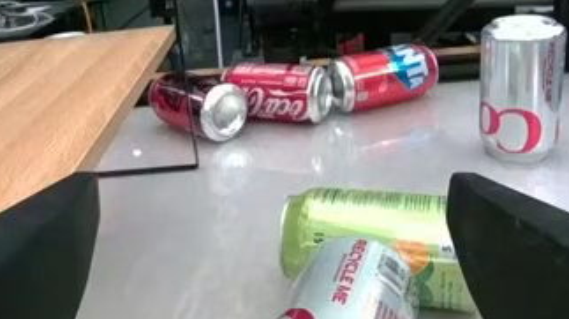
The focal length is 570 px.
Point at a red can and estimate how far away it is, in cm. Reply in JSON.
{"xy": [379, 78], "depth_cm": 65.6}
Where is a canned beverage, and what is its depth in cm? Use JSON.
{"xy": [524, 37], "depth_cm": 47.4}
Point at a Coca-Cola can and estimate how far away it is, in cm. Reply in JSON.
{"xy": [286, 89], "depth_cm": 63.9}
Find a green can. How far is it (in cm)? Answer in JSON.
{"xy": [391, 215], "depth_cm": 33.9}
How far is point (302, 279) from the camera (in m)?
0.30
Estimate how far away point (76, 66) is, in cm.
42.0
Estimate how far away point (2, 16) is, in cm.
223.5
